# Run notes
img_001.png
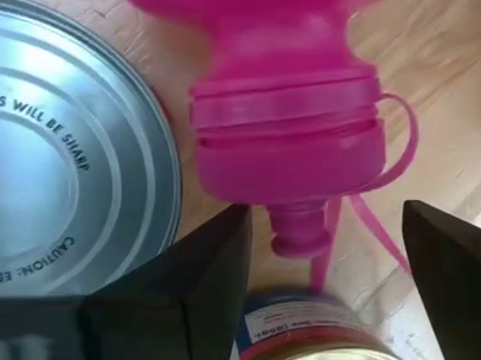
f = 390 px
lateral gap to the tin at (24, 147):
Left: 7 cm.
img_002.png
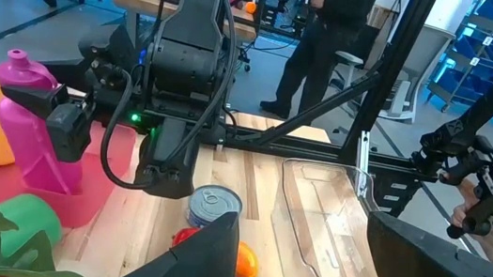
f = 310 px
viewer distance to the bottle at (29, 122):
34 cm.
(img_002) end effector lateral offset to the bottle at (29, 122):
Left: 30 cm.
